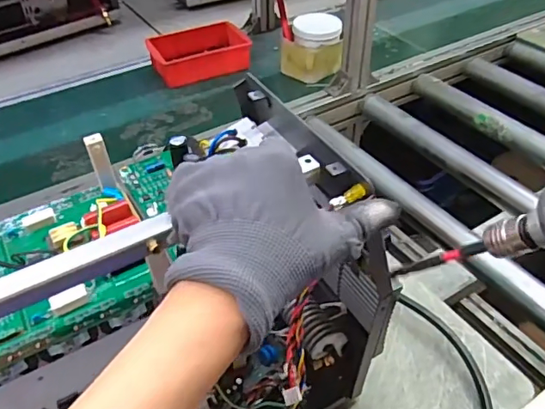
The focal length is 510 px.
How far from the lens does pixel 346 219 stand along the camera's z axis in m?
0.312

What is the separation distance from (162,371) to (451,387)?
1.385 feet

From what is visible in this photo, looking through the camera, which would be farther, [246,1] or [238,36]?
[246,1]

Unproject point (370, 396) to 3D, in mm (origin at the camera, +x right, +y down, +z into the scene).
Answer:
(106, 207, 550)

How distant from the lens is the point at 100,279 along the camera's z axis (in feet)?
1.135

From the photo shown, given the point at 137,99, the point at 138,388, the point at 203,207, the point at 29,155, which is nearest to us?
the point at 138,388

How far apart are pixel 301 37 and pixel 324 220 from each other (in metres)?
0.816

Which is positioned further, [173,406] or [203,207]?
[203,207]

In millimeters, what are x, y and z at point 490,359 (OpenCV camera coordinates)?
(247, 176, 579)

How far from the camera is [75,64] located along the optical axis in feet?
3.880

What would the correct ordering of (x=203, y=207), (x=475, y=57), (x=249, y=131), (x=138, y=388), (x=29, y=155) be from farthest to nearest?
(x=475, y=57) > (x=29, y=155) > (x=249, y=131) > (x=203, y=207) > (x=138, y=388)

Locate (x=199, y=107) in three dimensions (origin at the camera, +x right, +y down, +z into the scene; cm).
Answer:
(-14.1, -18.5, 98.0)

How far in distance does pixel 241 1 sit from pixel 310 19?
351mm

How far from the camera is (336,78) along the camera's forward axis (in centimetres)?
101.7

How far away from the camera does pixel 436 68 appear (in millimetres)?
1133

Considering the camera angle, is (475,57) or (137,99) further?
(475,57)

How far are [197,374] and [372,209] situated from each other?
15.0 centimetres

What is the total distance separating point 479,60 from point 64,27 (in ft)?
3.143

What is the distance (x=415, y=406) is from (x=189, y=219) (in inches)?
14.92

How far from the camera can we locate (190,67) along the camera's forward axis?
40.68 inches

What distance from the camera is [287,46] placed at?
41.08 inches

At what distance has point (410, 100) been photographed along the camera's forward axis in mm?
1109

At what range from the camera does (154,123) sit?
0.953 m
